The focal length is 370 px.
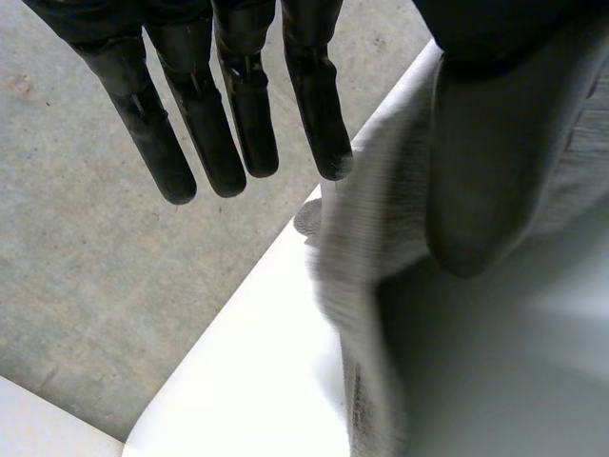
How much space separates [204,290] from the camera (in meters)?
0.583

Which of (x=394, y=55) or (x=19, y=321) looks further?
(x=394, y=55)

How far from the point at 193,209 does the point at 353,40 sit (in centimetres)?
40.9

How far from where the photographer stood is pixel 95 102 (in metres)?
0.532

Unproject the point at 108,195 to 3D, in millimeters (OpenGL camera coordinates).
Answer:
(-287, 52, -539)

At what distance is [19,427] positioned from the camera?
434 mm

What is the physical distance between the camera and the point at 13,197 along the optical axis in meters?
0.503

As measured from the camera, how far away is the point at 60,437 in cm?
46.0

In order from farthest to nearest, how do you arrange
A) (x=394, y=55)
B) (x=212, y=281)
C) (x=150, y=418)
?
(x=394, y=55) > (x=212, y=281) > (x=150, y=418)

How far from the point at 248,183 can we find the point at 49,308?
1.106 ft

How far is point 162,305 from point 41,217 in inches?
8.07

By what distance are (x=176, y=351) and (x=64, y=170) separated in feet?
1.014

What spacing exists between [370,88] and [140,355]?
587 millimetres

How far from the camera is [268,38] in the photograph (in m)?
0.610

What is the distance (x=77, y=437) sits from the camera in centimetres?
47.9

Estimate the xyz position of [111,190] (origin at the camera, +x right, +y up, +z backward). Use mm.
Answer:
(-282, 59, -540)

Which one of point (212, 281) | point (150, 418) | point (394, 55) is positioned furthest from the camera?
point (394, 55)

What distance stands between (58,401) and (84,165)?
33.7 centimetres

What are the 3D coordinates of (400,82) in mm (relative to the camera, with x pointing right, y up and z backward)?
(172, 271, -675)

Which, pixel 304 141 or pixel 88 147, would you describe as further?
pixel 304 141

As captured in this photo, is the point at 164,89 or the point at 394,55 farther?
the point at 394,55

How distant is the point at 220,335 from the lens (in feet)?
1.632

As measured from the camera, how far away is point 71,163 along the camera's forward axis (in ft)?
1.719
